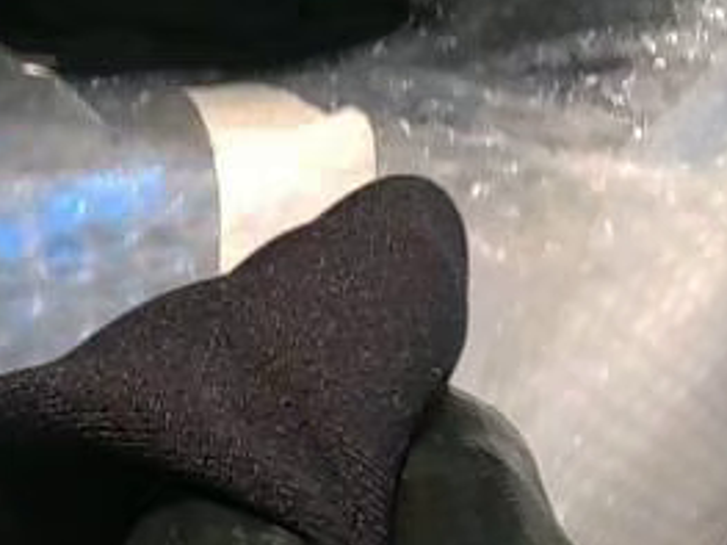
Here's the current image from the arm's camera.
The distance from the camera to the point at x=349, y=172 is 21.4 cm.
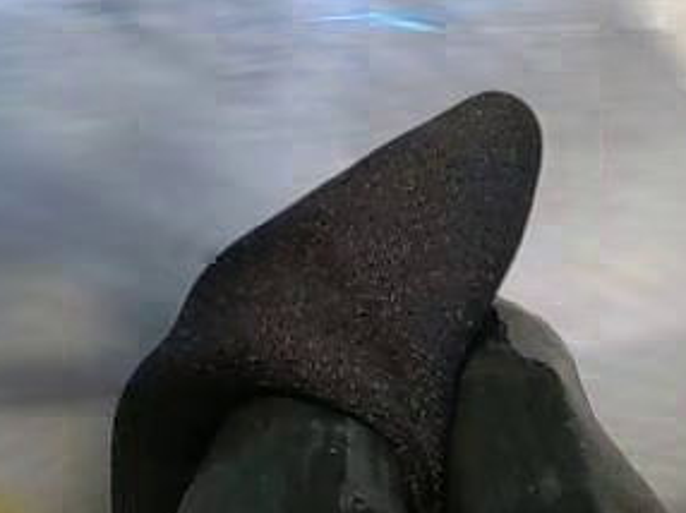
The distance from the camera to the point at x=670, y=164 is 24.7 cm.
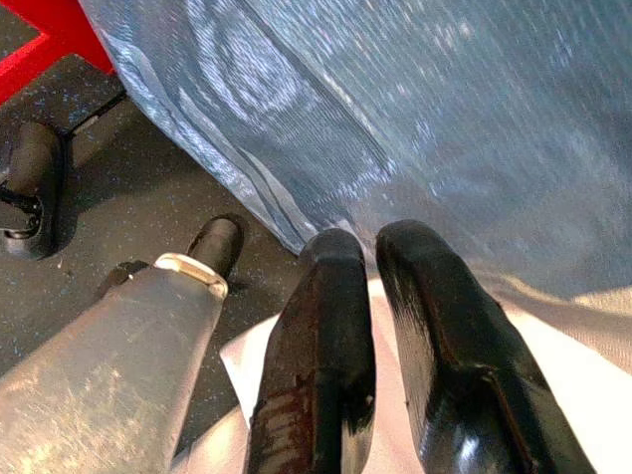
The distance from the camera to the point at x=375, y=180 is 19.0 cm.
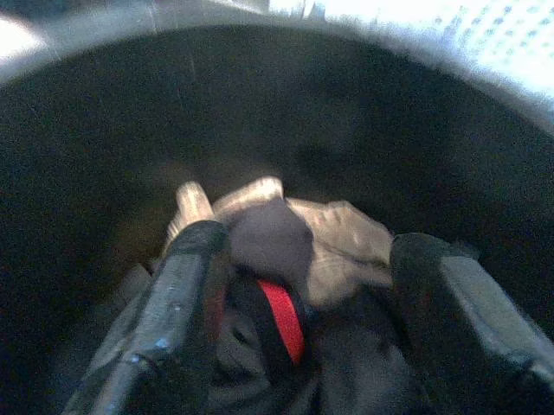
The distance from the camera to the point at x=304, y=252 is 24.5 cm.
